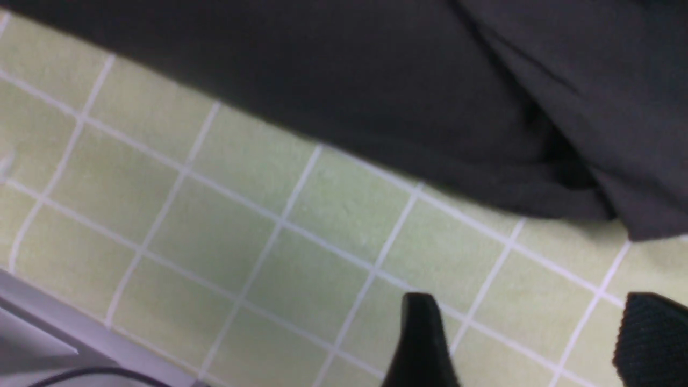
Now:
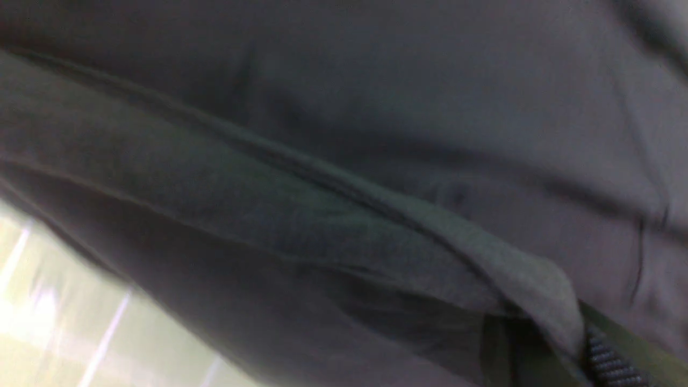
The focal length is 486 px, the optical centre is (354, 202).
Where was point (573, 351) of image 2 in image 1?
on the gripper
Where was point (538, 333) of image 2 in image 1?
on the gripper
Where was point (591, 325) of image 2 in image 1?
on the gripper
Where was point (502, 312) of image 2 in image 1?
on the gripper
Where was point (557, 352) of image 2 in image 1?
on the gripper
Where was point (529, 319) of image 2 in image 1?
on the gripper
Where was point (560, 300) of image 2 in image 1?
on the gripper
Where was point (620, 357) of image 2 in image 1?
on the gripper
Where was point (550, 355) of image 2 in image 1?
on the gripper
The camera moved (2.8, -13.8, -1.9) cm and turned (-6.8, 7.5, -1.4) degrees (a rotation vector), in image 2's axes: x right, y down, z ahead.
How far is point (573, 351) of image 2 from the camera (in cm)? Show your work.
In image 1: it moves with the camera, so can't triangulate
Depth by eye ≈ 8.9 cm
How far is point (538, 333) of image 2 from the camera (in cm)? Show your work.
In image 1: it moves with the camera, so can't triangulate
Depth by eye ≈ 9.4 cm
